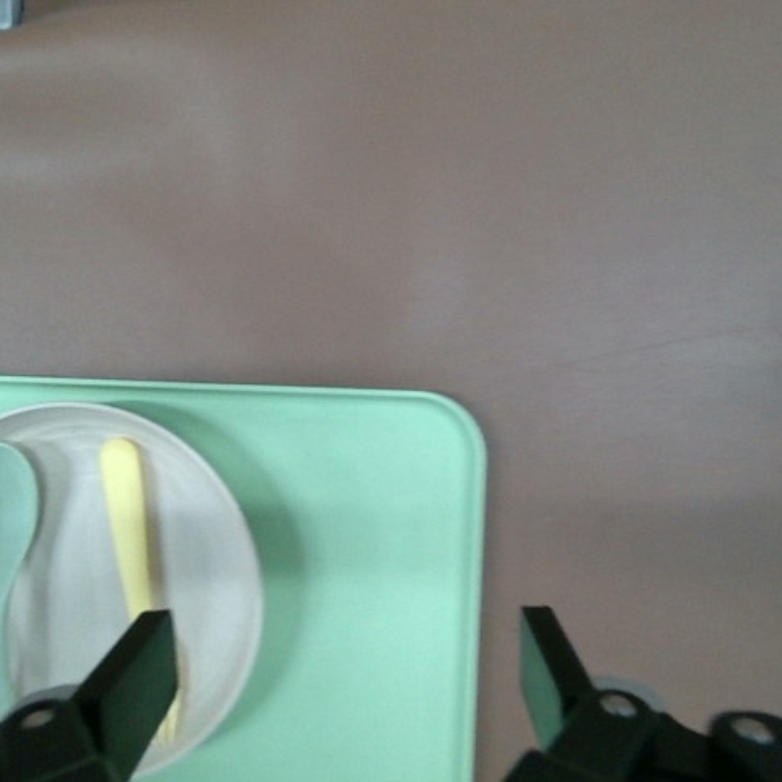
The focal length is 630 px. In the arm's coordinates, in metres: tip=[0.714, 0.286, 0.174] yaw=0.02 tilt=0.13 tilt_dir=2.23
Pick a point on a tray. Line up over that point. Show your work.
Tray: pixel (354, 540)
Where the gripper would land: (392, 504)
Error right in the image ≈ -0.020 m
Error up in the image ≈ -0.020 m
Image right, in the arm's axes = (cos(yaw), sin(yaw)) = (cos(0.02), sin(0.02)) = (1.000, 0.020)
Image up, in the arm's axes = (-sin(yaw), cos(yaw)) = (-0.020, 1.000)
Move = error right × image right + error up × image up = -0.020 × (1.000, 0.020) + (-0.020) × (-0.020, 1.000) = (-0.020, -0.020) m
New position = tip + move = (0.714, 0.286) + (-0.020, -0.020) = (0.694, 0.266) m
Length of the move = √((-0.020)² + (-0.020)²) = 0.028 m
Lined up before the move (within 0.02 m)? 0.028 ≥ 0.02, so no
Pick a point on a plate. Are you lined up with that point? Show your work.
Plate: pixel (67, 562)
Where the gripper would land: (392, 504)
Error right in the image ≈ -0.179 m
Error up in the image ≈ -0.032 m
Image right, in the arm's axes = (cos(yaw), sin(yaw)) = (cos(0.02), sin(0.02)) = (1.000, 0.020)
Image up, in the arm's axes = (-sin(yaw), cos(yaw)) = (-0.020, 1.000)
Move = error right × image right + error up × image up = -0.179 × (1.000, 0.020) + (-0.032) × (-0.020, 1.000) = (-0.178, -0.036) m
New position = tip + move = (0.714, 0.286) + (-0.178, -0.036) = (0.536, 0.250) m
Length of the move = √((-0.178)² + (-0.036)²) = 0.182 m
Lined up (within 0.02 m)? 0.182 ≥ 0.02, so no
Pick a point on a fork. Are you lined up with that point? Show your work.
Fork: pixel (127, 507)
Where the gripper would land: (392, 504)
Error right in the image ≈ -0.140 m
Error up in the image ≈ -0.001 m
Image right, in the arm's axes = (cos(yaw), sin(yaw)) = (cos(0.02), sin(0.02)) = (1.000, 0.020)
Image up, in the arm's axes = (-sin(yaw), cos(yaw)) = (-0.020, 1.000)
Move = error right × image right + error up × image up = -0.140 × (1.000, 0.020) + (-0.001) × (-0.020, 1.000) = (-0.140, -0.004) m
New position = tip + move = (0.714, 0.286) + (-0.140, -0.004) = (0.574, 0.282) m
Length of the move = √((-0.140)² + (-0.004)²) = 0.140 m
Lined up (within 0.02 m)? 0.140 ≥ 0.02, so no
